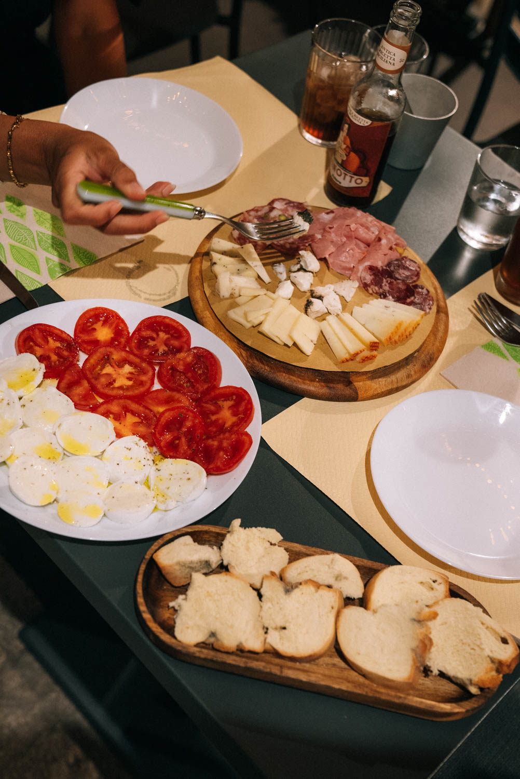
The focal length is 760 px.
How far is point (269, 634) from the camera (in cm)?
56.4
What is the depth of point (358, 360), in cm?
73.9
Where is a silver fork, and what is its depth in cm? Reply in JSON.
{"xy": [189, 212], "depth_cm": 71.2}
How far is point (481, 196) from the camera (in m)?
0.860
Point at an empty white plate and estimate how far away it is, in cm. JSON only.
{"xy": [160, 131], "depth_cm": 90.9}
